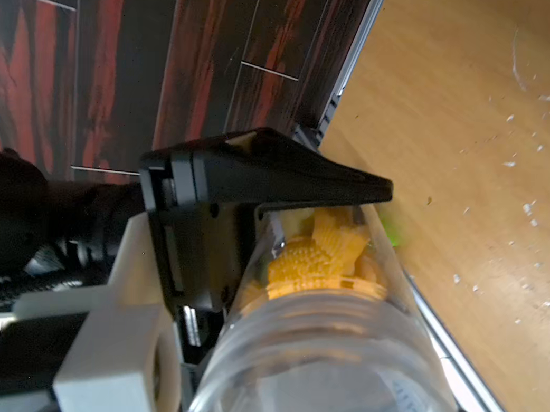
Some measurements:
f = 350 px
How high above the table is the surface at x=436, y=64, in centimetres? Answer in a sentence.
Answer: It's 0 cm up.
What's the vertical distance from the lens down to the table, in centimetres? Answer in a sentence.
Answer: It's 38 cm up.
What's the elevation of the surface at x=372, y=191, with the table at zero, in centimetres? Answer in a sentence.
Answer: Its height is 28 cm.
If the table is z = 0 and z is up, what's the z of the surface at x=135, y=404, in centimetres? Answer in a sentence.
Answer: Its height is 37 cm.
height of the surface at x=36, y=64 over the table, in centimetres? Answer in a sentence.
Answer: It's 42 cm up.
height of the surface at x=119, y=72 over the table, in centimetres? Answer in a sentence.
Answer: It's 32 cm up.
